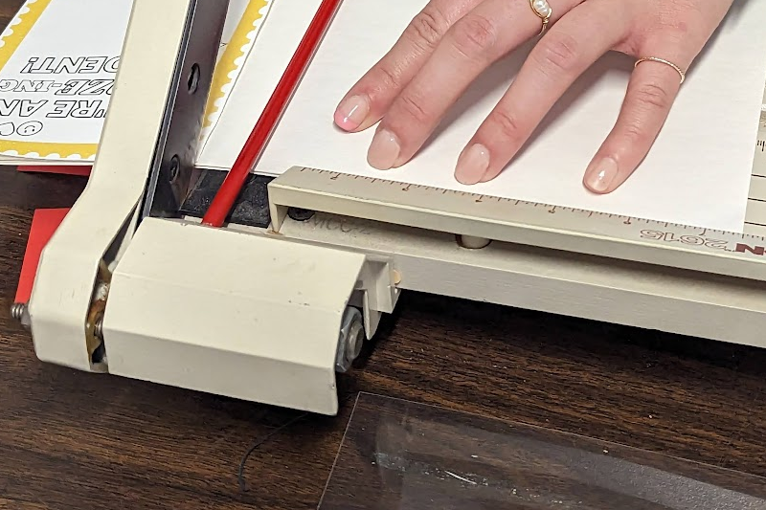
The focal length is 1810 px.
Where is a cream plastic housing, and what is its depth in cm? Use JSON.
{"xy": [237, 312], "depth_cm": 63.3}
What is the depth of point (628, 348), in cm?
71.3
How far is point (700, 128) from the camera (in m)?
0.71
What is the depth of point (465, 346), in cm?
71.3
